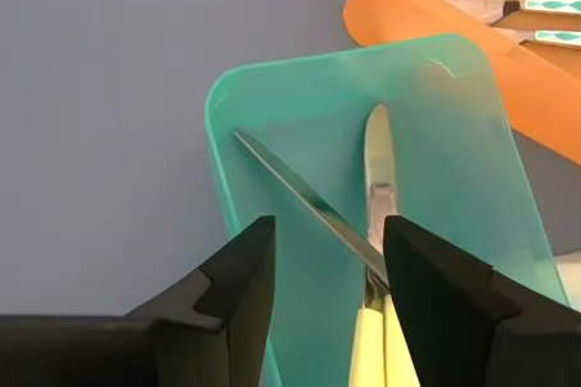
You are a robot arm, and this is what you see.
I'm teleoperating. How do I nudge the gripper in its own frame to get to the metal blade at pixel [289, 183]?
1.1 cm left, 2.3 cm down, 8.7 cm forward

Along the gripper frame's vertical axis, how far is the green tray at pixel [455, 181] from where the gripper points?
2.6 cm down

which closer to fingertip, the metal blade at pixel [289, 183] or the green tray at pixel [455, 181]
the metal blade

